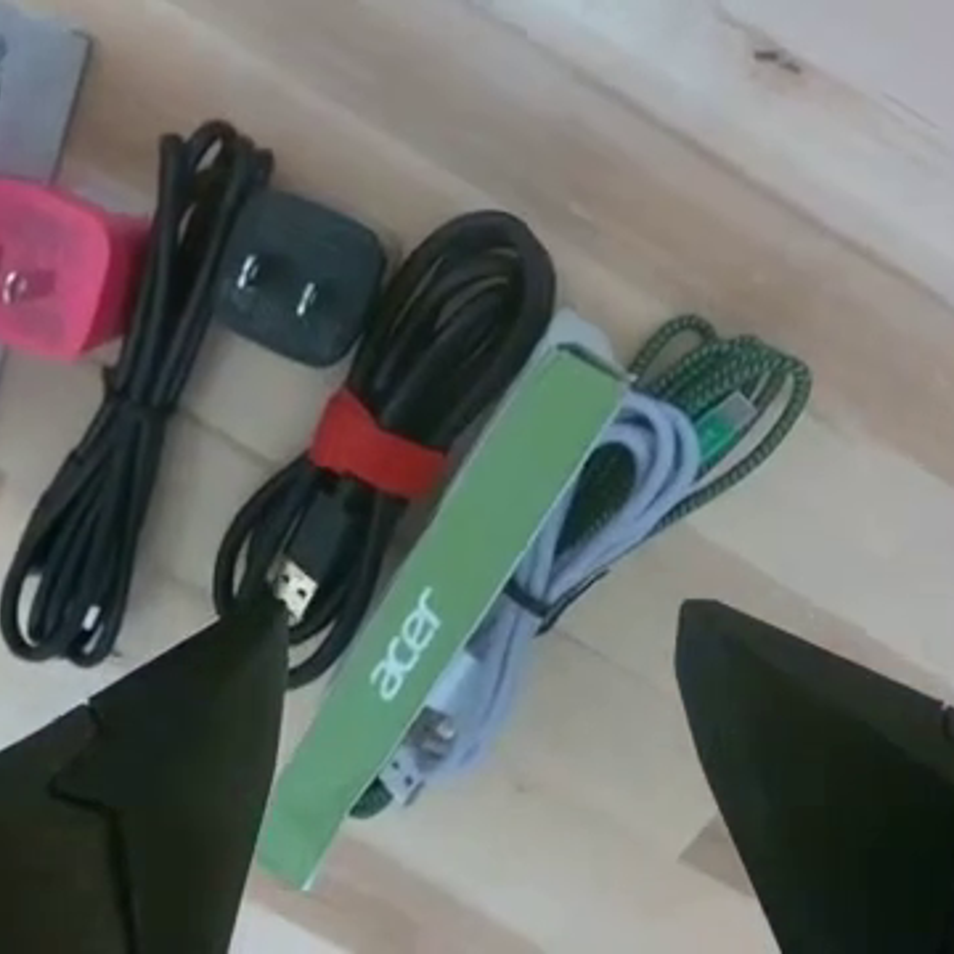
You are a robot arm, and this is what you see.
Which way, left or right in the image, would the pink-red cube @ (30, 266) be shoved if the small black block @ (295, 279) were pushed straight into it? left
Sharing only one half of the picture, left or right, which half would mostly leave out the small black block @ (295, 279)? right
Which direction, right or left, would you tug the pink-red cube @ (30, 266) to get it nearer the middle of the image? right
